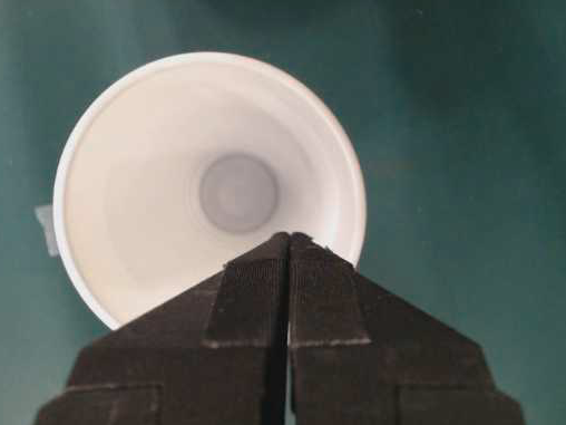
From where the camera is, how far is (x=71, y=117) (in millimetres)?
262

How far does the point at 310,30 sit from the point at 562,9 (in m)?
0.087

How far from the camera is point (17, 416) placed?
0.273 m

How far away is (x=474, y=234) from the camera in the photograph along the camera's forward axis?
0.257 m

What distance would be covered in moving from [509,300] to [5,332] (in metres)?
0.186

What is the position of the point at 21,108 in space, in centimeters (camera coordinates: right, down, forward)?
(-9.3, -3.7, 26.3)

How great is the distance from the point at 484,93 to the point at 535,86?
1.8 cm

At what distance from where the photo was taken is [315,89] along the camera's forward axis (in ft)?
0.840

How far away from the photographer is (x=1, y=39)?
261mm

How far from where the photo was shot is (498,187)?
25.6cm

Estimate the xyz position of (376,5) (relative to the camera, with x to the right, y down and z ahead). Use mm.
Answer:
(32, -72, 253)

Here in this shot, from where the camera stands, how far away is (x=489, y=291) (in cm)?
25.9

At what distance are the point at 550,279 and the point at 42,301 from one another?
185 millimetres

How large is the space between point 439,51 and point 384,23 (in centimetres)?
2.1

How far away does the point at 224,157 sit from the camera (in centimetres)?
23.7

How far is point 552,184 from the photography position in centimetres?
25.5

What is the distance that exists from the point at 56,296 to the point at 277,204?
3.65 inches

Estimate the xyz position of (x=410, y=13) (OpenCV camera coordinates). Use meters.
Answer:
(0.044, -0.069, 0.252)

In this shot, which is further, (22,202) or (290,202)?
(22,202)
